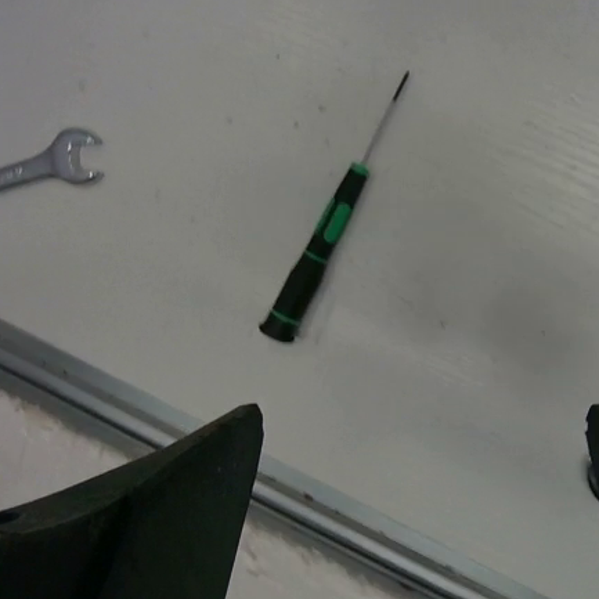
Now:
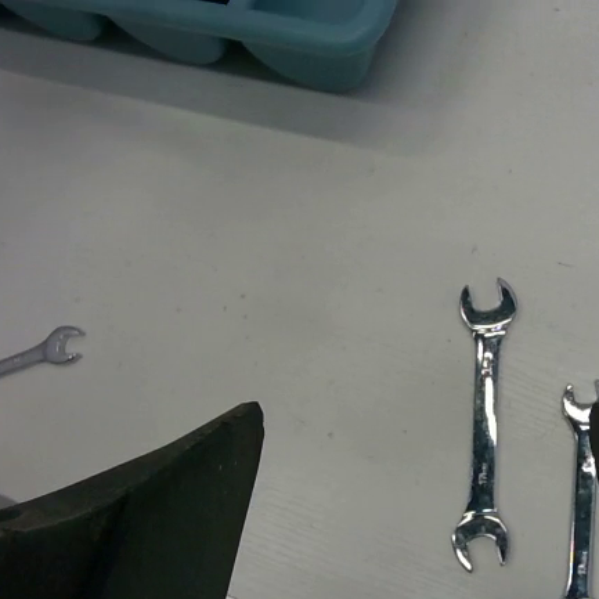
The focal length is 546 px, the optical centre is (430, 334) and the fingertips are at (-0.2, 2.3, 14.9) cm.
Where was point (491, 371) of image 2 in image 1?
out of view
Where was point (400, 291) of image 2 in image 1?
[561, 128]
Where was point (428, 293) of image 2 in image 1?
out of view
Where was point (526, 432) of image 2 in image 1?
out of view
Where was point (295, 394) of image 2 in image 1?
[399, 266]
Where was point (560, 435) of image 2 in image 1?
out of view
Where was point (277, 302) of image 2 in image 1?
[373, 124]
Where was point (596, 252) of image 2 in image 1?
out of view
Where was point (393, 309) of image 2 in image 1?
[547, 156]
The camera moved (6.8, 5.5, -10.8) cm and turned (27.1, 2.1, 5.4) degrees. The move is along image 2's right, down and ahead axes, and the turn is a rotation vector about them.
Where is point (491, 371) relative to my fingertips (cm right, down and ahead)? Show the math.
Match in image 1: out of view, so can't triangulate
Depth ≈ 35.3 cm
Right of the camera = (x - centre x) × depth / focal length = (491 - 430) × 35.3 / 546 = 3.9 cm
Down from the camera = (y - centre y) × depth / focal length = (371 - 334) × 35.3 / 546 = 2.4 cm
From the fingertips = (right, down, depth) - fingertips = (3.9, 2.4, 35.3) - (-0.2, 2.3, 14.9) = (4.1, 0.1, 20.4) cm
Would the fingertips close on that exact spot? no
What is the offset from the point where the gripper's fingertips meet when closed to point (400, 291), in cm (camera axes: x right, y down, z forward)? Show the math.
Match in image 1: (561, 128)
Lens distortion: small
With the camera's turn undone = (561, 128) rotated by (-27.1, -2.1, -5.4) degrees = (526, 386)
Parallax in x = 526 - 400 = 126 px
Pixels from centre = 526 - 430 = 96 px
Depth = (focal length × move right - pixels from centre × move ahead) / parallax = (546 × 6.8 - 96 × (-10.8)) / 126 = (3712.8 - (-1036.8)) / 126 = 4749.6 / 126 = 37.7 cm
Right of the camera = (x - centre x) × depth / focal length = (400 - 430) × 37.7 / 546 = -2.1 cm
Down from the camera = (y - centre y) × depth / focal length = (291 - 334) × 37.7 / 546 = -3.0 cm
From the fingertips = (right, down, depth) - fingertips = (-2.1, -3.0, 37.7) - (-0.2, 2.3, 14.9) = (-1.9, -5.3, 22.8) cm
Would the fingertips close on that exact spot? no
